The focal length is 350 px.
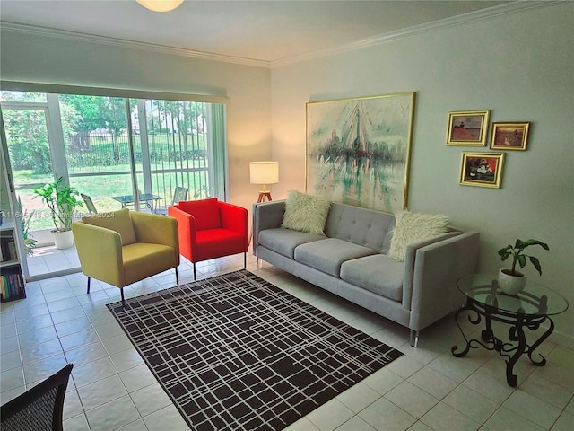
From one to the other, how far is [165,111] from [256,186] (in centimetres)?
166

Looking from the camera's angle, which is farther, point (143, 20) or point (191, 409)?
point (143, 20)

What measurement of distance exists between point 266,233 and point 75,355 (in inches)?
84.6

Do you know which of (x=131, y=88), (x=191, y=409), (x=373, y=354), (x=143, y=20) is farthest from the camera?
(x=131, y=88)

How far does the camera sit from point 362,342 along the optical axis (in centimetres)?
271

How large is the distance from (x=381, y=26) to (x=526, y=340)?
2.96m

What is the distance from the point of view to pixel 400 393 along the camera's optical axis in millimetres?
2168

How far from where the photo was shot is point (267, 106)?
518cm

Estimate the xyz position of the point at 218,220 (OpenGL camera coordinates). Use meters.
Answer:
(-0.87, -0.06, -4.43)

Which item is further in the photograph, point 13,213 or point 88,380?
point 13,213

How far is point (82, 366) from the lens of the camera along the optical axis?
7.92ft

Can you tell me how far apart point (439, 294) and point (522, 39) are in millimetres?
2034

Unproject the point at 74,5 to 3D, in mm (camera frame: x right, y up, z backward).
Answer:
(-1671, 1650, -2748)

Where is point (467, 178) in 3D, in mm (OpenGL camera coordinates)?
(1597, 329, -3082)

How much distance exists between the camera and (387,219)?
3543 mm

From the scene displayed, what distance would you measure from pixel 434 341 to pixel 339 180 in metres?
2.17

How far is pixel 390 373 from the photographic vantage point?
2359 millimetres

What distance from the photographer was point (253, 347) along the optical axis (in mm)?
2633

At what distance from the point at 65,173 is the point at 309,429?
469 centimetres

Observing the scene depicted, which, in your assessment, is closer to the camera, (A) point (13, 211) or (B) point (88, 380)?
(B) point (88, 380)

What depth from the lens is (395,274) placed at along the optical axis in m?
2.81

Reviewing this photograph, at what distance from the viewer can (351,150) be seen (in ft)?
13.4

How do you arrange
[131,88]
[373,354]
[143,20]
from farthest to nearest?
[131,88]
[143,20]
[373,354]
